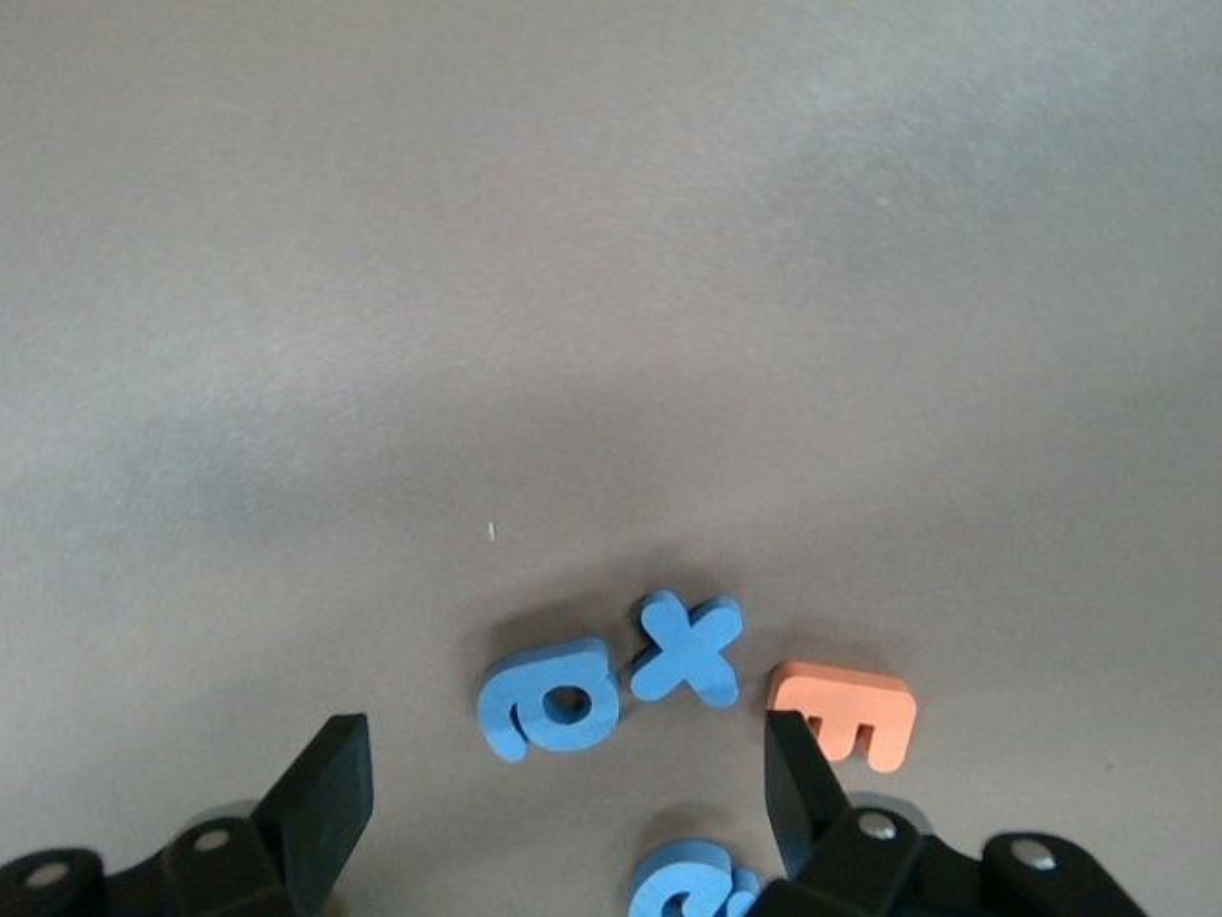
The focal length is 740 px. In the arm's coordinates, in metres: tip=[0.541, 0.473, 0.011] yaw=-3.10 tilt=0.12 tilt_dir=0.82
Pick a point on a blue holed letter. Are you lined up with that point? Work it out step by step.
Blue holed letter: at (524, 711)
Spot straight below the gripper: (569, 718)
Gap right in the picture ≈ -0.010 m
Gap up in the picture ≈ 0.001 m
Picture right, in the arm's axes = (cos(yaw), sin(yaw)) = (cos(-3.10), sin(-3.10)) = (-0.999, -0.042)
Picture up, in the arm's axes = (-sin(yaw), cos(yaw)) = (0.042, -0.999)
Move = gap right * picture right + gap up * picture up = -0.010 * (-0.999, -0.042) + 0.001 * (0.042, -0.999) = (0.010, -0.001) m
Target = tip + move = (0.541, 0.473) + (0.010, -0.001) = (0.551, 0.472) m
Distance to move = sqrt(0.010^2 + (-0.001)^2) = 0.010 m
Lined up (within 0.02 m)? 0.010 < 0.02, so yes
